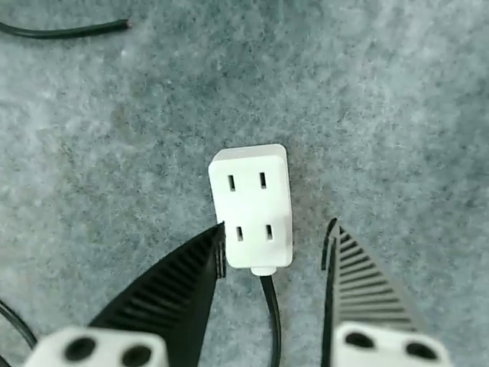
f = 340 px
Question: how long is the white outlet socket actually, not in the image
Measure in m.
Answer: 0.054 m.

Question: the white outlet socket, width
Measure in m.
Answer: 0.029 m.

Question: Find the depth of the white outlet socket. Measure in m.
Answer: 0.131 m.

